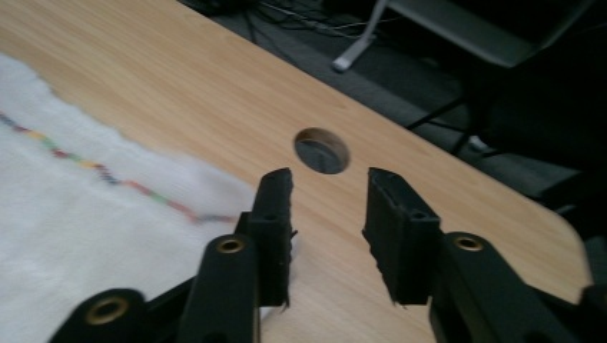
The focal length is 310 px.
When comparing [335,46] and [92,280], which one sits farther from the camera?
[335,46]

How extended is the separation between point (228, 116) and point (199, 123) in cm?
2.4

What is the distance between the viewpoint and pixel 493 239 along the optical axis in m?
0.258

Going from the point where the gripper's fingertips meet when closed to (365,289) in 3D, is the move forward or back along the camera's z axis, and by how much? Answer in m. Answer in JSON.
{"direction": "forward", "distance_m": 0.084}

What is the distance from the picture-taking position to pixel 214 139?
0.755 ft

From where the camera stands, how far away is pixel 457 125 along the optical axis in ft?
4.698

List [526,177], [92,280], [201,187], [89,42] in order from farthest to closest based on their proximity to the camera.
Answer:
[526,177] → [89,42] → [201,187] → [92,280]

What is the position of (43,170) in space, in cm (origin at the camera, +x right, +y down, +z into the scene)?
(-14.9, 0.0, 17.8)

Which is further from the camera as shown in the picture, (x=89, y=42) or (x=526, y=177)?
(x=526, y=177)

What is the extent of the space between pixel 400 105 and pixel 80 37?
1.480m

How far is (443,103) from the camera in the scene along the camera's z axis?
1.691m

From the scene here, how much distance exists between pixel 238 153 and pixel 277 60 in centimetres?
13.2

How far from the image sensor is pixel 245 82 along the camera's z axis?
279mm

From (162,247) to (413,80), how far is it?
1.799m

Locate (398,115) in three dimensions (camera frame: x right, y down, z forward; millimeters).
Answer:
(461, -271, 1498)

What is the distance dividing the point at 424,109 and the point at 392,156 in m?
1.461

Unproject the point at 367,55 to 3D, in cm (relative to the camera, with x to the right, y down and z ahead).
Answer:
(36.3, -65.8, 175.6)

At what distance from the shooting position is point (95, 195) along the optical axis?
0.179 metres

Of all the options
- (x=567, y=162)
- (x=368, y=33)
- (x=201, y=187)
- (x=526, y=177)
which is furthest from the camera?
(x=368, y=33)

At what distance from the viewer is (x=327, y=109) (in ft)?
0.958

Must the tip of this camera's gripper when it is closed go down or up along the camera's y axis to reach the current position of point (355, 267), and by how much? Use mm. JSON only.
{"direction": "down", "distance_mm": 57}

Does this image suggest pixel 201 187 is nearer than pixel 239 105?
Yes

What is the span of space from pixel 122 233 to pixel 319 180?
0.134 metres

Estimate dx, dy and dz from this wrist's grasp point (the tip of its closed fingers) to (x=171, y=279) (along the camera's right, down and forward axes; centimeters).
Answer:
(-7.9, 5.1, 5.3)

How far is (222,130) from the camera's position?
0.238 m

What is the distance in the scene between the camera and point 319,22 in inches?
70.61

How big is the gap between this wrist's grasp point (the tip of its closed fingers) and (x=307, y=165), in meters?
0.133
